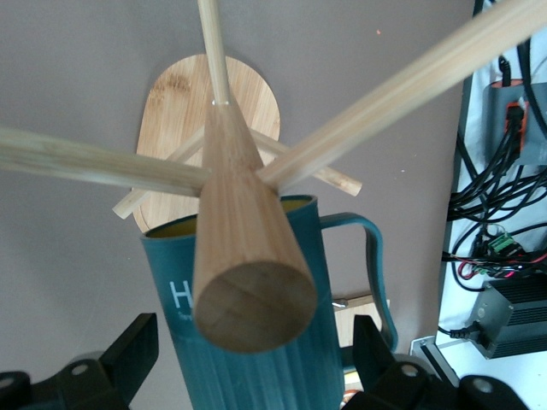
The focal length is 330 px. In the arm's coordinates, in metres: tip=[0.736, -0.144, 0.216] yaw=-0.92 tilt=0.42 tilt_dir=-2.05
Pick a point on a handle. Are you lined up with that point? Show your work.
Handle: pixel (376, 266)
Spot straight below the gripper: (226, 177)
Error right in the picture: about 0.069 m
Error up in the picture: about 0.021 m (as if seen from straight overhead; perspective puts the point's pixel below the landing spot)
Picture right, in the arm's axes = (cos(yaw), sin(yaw)) = (cos(-0.92), sin(-0.92)) = (0.606, -0.796)
Picture up, in the arm's axes = (-sin(yaw), cos(yaw)) = (0.796, 0.606)
Move = error right * picture right + error up * picture up = 0.069 * (0.606, -0.796) + 0.021 * (0.796, 0.606) = (0.059, -0.042) m
Target = tip + move = (0.736, -0.144) + (0.059, -0.042) = (0.795, -0.186) m
Length of the move = sqrt(0.059^2 + (-0.042)^2) = 0.072 m
Lined up (within 0.02 m)? 0.072 >= 0.02, so no
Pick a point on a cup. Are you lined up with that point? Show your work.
Cup: pixel (256, 376)
Spot straight below the gripper: (226, 177)
Error right in the picture: about -0.004 m
Error up in the picture: about 0.017 m (as if seen from straight overhead; perspective puts the point's pixel below the landing spot)
Picture right, in the arm's axes = (cos(yaw), sin(yaw)) = (cos(-0.92), sin(-0.92)) = (0.606, -0.796)
Picture up, in the arm's axes = (-sin(yaw), cos(yaw)) = (0.796, 0.606)
Move = error right * picture right + error up * picture up = -0.004 * (0.606, -0.796) + 0.017 * (0.796, 0.606) = (0.011, 0.013) m
Target = tip + move = (0.736, -0.144) + (0.011, 0.013) = (0.747, -0.131) m
Length of the move = sqrt(0.011^2 + 0.013^2) = 0.017 m
Lined up (within 0.02 m)? 0.017 < 0.02, so yes
